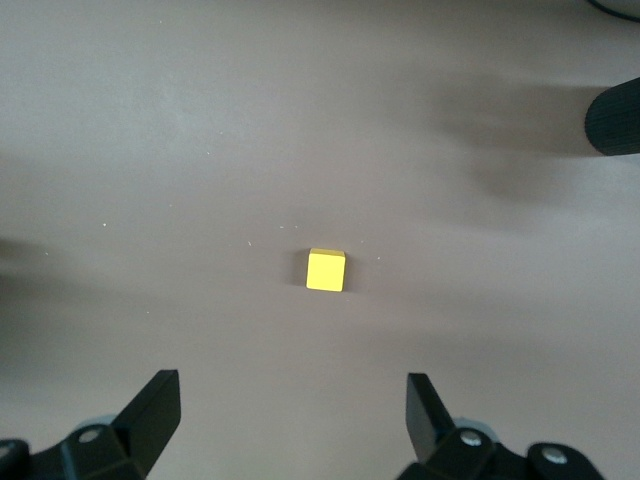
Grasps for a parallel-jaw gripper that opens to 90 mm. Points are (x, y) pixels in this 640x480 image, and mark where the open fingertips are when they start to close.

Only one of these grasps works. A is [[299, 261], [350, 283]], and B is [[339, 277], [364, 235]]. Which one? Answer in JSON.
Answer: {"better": "A", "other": "finger_hits_object"}

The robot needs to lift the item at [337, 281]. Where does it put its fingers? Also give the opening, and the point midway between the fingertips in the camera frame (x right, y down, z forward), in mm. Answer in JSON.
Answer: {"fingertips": [[302, 265], [349, 269]], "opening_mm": 70, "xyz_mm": [5, 37, 565]}

